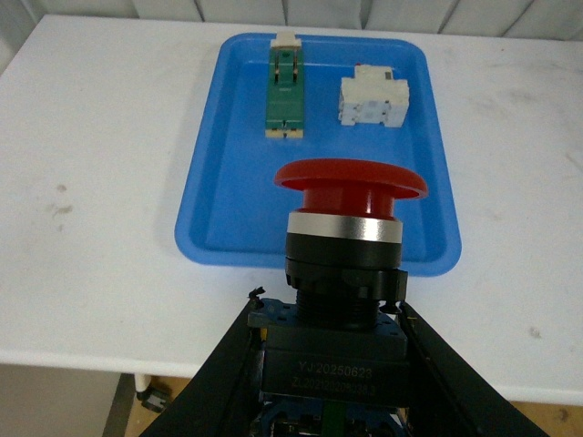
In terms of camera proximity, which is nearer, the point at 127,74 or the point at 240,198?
the point at 240,198

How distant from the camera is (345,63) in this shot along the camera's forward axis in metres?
0.483

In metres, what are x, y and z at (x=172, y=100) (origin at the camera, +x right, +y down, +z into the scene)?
(-0.149, -0.155, 0.455)

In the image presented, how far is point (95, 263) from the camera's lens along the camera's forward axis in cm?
34.9

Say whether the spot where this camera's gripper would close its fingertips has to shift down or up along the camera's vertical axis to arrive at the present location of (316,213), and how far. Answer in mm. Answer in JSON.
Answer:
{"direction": "up", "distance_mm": 24}

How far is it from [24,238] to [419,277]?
39.3 cm

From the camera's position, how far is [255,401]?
0.269ft

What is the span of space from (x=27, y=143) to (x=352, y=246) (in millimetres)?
482

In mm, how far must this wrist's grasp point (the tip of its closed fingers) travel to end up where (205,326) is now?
243

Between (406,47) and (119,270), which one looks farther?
(406,47)

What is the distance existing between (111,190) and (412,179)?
14.95 inches

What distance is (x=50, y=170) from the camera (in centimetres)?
40.5

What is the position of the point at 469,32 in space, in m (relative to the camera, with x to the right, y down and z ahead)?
(0.256, -0.275, 0.516)

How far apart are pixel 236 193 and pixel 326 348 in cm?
32.3

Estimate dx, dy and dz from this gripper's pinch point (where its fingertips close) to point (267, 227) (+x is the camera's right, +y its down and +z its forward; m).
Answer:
(-0.033, -0.018, 0.266)

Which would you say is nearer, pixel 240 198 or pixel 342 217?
pixel 342 217

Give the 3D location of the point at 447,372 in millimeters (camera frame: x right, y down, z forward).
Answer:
(31, 29, 71)

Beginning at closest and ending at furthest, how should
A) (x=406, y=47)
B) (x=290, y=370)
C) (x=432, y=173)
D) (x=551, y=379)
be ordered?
(x=290, y=370), (x=551, y=379), (x=432, y=173), (x=406, y=47)

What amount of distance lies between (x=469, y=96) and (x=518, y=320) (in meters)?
0.289

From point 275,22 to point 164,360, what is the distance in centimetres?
46.8

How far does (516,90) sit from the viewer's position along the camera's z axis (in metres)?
0.469

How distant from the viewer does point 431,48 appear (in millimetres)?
509

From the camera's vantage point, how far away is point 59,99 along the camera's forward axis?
0.457m

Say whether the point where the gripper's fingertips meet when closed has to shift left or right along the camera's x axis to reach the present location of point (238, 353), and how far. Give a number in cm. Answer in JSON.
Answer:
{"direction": "left", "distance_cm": 2.0}

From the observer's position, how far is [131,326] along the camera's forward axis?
319 mm

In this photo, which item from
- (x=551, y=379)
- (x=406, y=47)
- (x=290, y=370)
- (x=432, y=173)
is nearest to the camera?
(x=290, y=370)

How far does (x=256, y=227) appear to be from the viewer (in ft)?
1.205
